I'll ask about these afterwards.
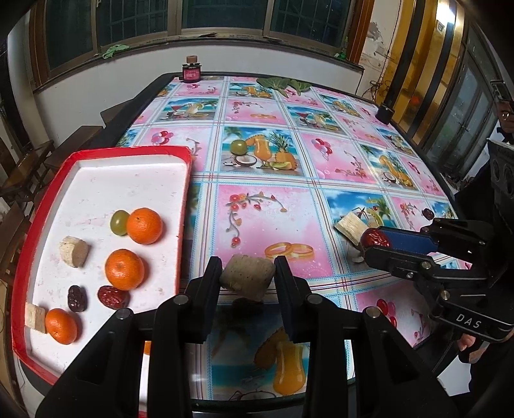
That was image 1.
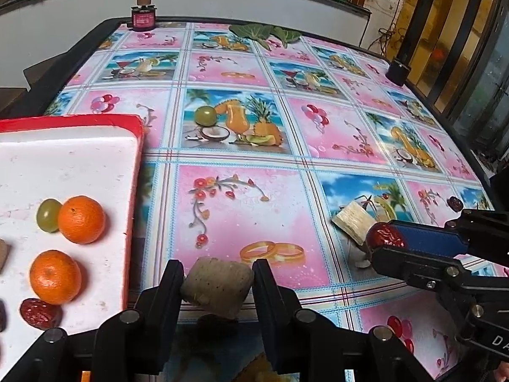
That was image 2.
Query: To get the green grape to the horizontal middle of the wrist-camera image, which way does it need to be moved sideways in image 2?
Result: right
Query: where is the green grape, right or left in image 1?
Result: left
